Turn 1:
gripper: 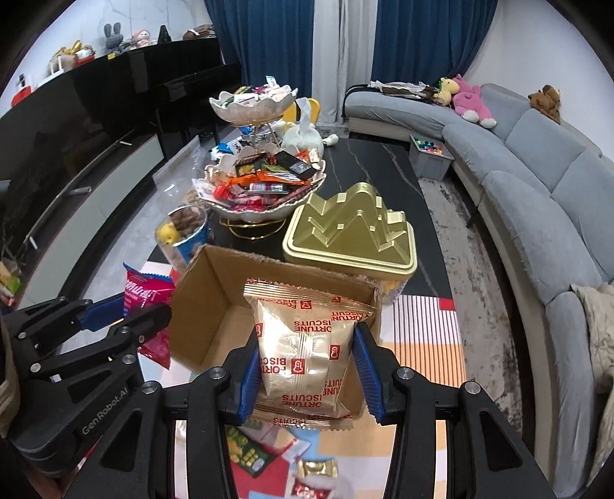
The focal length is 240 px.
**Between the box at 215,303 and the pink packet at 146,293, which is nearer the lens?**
The pink packet.

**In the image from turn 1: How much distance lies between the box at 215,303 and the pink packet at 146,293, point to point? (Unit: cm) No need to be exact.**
22 centimeters.

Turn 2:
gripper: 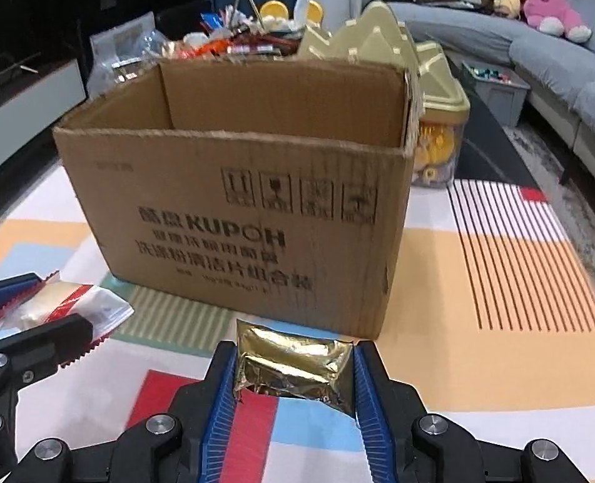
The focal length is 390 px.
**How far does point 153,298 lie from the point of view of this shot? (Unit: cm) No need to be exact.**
30 centimeters.

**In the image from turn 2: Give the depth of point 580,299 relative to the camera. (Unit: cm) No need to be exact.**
28 centimeters.

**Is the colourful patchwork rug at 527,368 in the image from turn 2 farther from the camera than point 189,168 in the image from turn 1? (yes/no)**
No.

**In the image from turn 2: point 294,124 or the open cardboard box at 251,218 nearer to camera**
The open cardboard box at 251,218.

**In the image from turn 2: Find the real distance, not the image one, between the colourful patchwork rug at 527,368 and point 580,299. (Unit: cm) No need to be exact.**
11 centimeters.

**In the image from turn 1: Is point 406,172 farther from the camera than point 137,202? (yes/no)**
No.

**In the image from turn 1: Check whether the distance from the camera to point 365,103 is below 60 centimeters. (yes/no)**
No.

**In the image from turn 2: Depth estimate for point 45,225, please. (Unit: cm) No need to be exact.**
39 centimeters.

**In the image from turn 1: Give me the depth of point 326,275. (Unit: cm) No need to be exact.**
26 centimeters.

